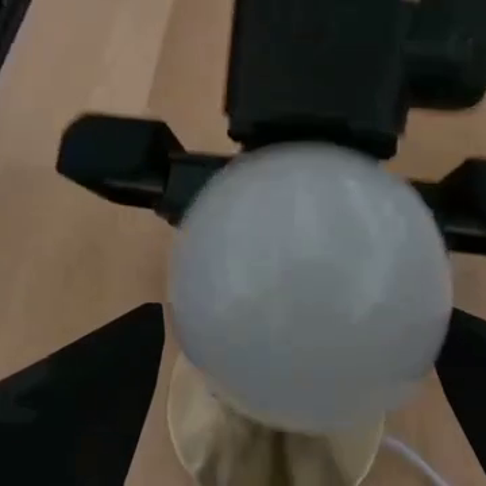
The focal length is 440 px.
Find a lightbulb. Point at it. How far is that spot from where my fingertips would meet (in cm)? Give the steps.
Where the fingertips would meet: at (295, 320), depth ≈ 10.9 cm
Lightbulb: at (312, 285), depth ≈ 8.5 cm
Forward = object depth - fingertip depth = 8.5 - 10.9 = -2.4 cm
Right of the fingertips ≈ 0.1 cm
Down from the fingertips ≈ -1.1 cm
Distance = sqrt(forward^2 + right^2 + down^2) = sqrt((-2.4)^2 + 0.1^2 + (-1.1)^2) = 2.6 cm
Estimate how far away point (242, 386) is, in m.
0.092
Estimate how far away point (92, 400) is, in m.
0.072
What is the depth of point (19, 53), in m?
0.328
